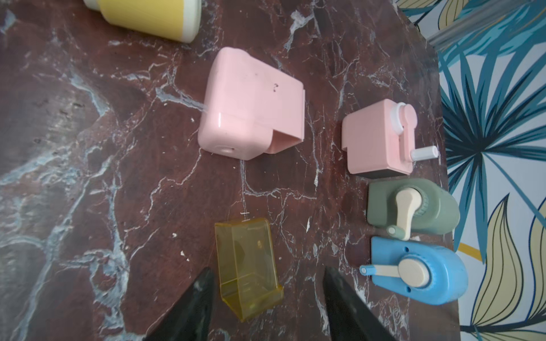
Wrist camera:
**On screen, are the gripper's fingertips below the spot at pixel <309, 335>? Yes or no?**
No.

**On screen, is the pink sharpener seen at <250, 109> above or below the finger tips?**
The pink sharpener seen at <250, 109> appears above the finger tips in the camera image.

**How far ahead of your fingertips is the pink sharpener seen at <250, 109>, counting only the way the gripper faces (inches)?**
3 inches ahead.

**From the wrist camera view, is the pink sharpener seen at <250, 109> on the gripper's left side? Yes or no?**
yes

